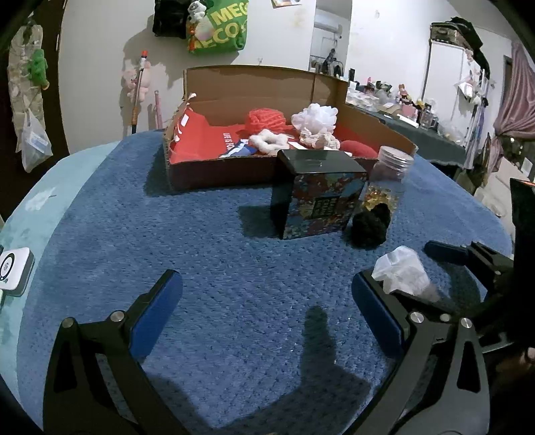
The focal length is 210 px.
Prompt: Can I get the width of the dark box at <318, 186>?
Response: 7.6 centimeters

Prompt: Which of these is closer to the viewer: the red knitted ball at <259, 119> or the dark box at <318, 186>?
Response: the dark box

Prompt: How far does the cardboard box at <227, 91> lie from the point of view of this shot?
Response: 37.2 centimeters

Prompt: what's the real distance the dark box at <318, 186> to the cardboard box at <227, 91>
Response: 34.6 centimeters

